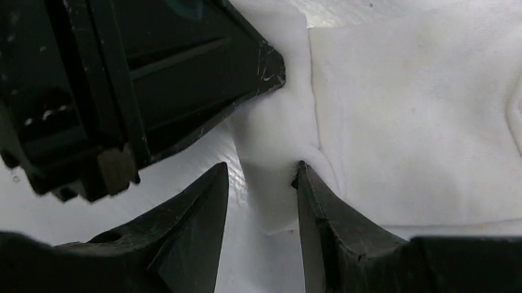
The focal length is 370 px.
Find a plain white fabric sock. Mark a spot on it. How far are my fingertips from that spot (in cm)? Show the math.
Where the fingertips would meet: at (261, 174), depth ≈ 14.9 cm
Plain white fabric sock: at (426, 116), depth ≈ 15.5 cm
Forward = object depth − fingertip depth = 15.5 − 14.9 = 0.6 cm
Right of the fingertips ≈ 7.0 cm
Down from the fingertips ≈ -2.4 cm
Straight-line distance = √(forward² + right² + down²) = √(0.6² + 7.0² + (-2.4)²) = 7.4 cm
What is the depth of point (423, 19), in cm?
15.6
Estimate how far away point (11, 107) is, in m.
0.058
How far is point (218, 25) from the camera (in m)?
0.119
